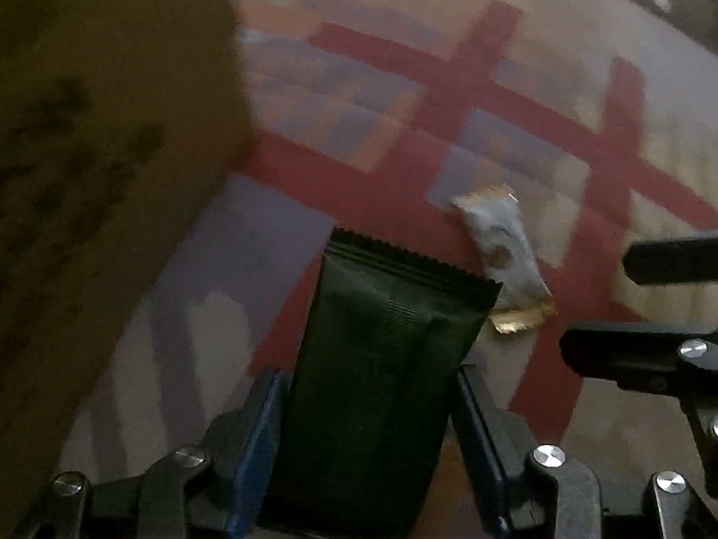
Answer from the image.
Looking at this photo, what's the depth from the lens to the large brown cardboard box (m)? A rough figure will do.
0.07
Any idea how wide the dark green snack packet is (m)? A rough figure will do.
0.04
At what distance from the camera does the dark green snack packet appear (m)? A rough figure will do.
0.12
